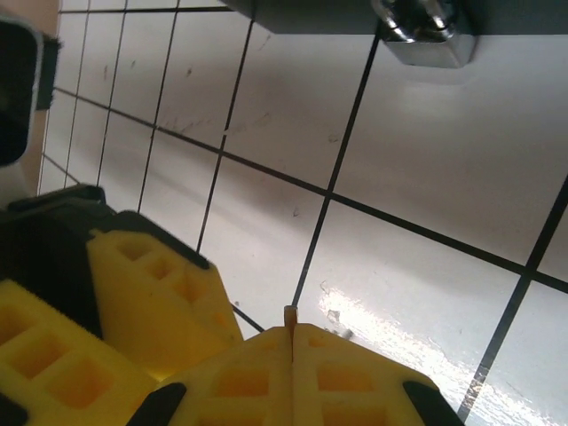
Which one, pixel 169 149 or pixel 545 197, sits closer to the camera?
pixel 545 197

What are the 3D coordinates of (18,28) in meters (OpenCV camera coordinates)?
(-0.063, -0.045, 0.083)

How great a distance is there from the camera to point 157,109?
0.315m

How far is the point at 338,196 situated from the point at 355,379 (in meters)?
0.131

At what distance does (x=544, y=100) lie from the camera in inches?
5.27

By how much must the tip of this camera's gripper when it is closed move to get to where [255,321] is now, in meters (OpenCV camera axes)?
(-0.021, 0.036, 0.141)

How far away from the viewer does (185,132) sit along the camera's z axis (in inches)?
11.30

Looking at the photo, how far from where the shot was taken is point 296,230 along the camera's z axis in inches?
8.35

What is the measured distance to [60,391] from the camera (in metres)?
0.075

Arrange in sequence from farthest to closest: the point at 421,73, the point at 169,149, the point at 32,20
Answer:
1. the point at 32,20
2. the point at 169,149
3. the point at 421,73

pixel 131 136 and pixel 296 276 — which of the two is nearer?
pixel 296 276

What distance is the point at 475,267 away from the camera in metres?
0.149

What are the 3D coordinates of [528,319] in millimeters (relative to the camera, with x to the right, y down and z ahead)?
(97, 41, 137)

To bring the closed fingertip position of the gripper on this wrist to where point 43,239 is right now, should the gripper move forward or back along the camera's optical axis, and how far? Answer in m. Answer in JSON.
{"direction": "forward", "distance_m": 0.019}

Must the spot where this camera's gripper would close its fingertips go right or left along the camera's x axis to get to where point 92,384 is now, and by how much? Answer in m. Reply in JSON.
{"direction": "left", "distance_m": 0.047}

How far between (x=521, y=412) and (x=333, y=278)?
0.322ft

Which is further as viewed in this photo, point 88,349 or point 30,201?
point 30,201

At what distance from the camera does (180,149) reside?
0.291m

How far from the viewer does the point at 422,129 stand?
0.537ft

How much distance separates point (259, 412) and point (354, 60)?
0.588ft

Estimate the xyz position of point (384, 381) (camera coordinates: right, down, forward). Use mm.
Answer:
(18, 30, 63)

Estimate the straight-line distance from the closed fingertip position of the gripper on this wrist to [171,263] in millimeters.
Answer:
48

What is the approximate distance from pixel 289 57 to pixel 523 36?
0.123 m

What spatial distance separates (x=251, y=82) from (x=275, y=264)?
0.123m

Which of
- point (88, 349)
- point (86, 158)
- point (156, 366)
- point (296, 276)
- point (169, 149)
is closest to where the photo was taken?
point (88, 349)

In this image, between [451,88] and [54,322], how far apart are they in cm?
17.0

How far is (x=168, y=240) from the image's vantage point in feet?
0.403
